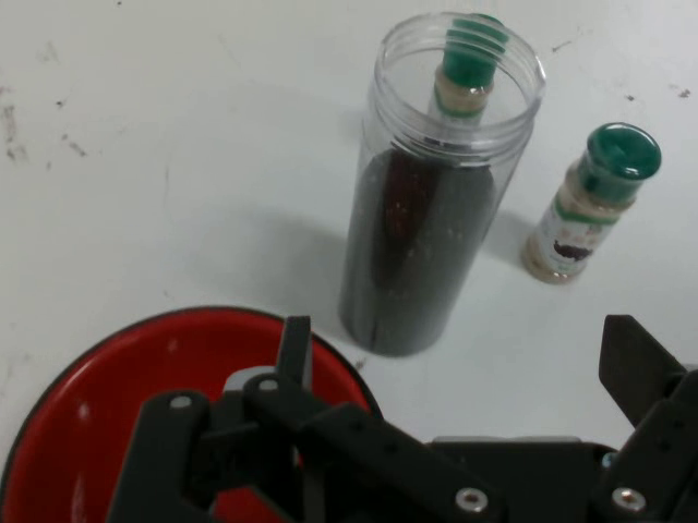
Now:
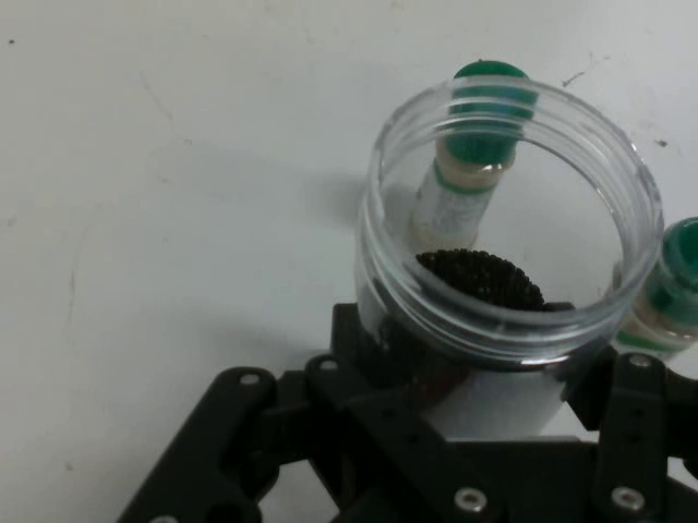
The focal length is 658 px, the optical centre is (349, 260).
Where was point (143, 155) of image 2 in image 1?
[216, 91]
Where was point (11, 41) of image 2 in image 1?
[118, 3]
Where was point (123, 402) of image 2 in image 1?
[202, 259]
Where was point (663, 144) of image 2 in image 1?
[631, 99]
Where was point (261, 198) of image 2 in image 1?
[305, 126]
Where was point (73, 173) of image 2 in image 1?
[164, 102]
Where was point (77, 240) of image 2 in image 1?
[168, 149]
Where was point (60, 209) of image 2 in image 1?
[154, 127]
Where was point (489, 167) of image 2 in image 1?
[475, 90]
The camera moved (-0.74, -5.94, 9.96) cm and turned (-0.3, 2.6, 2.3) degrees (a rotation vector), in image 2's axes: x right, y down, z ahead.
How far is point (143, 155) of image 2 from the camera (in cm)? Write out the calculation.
Same point in image 1: (216, 91)
Lens distortion: small
Corrected for the turn = (216, 91) rotated by (0.3, -2.6, -2.3) degrees = (178, 92)
Parallax in y = 92 - 155 = -63 px
Pixels from centre = 92 - 260 = -168 px
Depth = (focal length × move down - pixels from centre × move ahead) / parallax = (658 × (-5.94) - (-168) × 9.96) / (-63) = (-3908.52 - (-1673.28)) / (-63) = -2235.24 / (-63) = 35.5 cm
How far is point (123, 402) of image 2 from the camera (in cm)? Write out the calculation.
Same point in image 1: (202, 259)
Lens distortion: small
Corrected for the turn = (202, 259) rotated by (0.3, -2.6, -2.3) degrees = (170, 262)
Parallax in y = 262 - 402 = -140 px
Pixels from centre = 262 - 260 = 2 px
Depth = (focal length × move down - pixels from centre × move ahead) / parallax = (658 × (-5.94) - 2 × 9.96) / (-140) = (-3908.52 - 19.92) / (-140) = -3928.44 / (-140) = 28.1 cm
